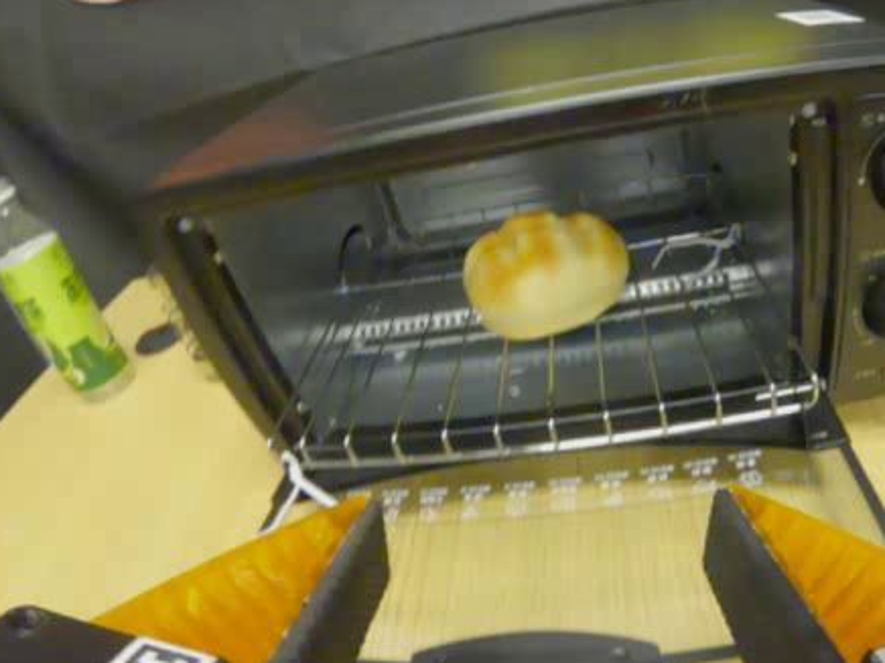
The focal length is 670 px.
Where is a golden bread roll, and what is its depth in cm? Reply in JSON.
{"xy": [551, 260], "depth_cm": 26.8}
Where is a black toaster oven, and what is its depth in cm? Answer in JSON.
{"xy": [802, 108], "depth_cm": 20.6}
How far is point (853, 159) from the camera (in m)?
0.209
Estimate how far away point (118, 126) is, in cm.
58.8
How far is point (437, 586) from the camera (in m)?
0.252
